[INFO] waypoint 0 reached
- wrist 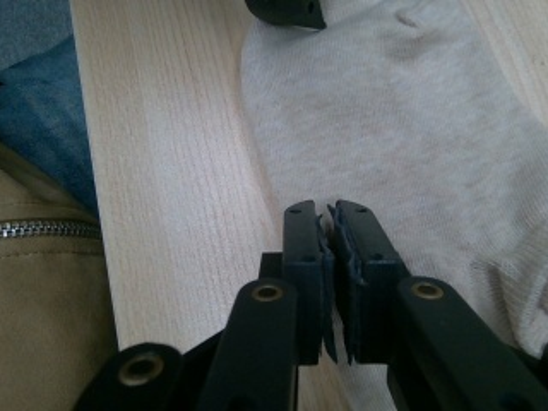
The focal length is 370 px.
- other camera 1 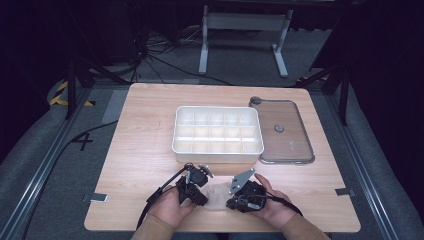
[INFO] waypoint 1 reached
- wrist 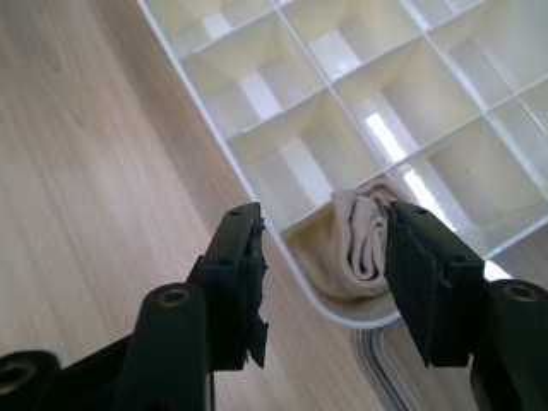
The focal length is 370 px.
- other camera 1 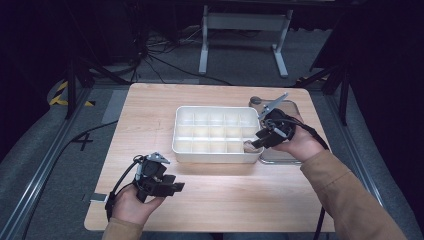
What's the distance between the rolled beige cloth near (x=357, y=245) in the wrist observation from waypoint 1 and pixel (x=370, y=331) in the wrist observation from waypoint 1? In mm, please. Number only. 81
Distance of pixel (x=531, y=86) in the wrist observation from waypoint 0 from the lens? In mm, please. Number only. 115
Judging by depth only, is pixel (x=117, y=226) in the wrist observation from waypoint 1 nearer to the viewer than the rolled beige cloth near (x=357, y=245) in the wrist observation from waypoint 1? No
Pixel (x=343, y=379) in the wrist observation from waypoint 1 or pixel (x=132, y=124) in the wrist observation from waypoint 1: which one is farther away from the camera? pixel (x=132, y=124) in the wrist observation from waypoint 1
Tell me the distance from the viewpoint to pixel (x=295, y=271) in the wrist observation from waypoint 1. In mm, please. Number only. 159
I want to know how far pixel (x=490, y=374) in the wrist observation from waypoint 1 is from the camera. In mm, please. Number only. 61
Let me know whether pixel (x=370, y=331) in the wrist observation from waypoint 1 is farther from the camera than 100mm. Yes
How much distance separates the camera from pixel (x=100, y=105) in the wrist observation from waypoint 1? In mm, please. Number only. 272
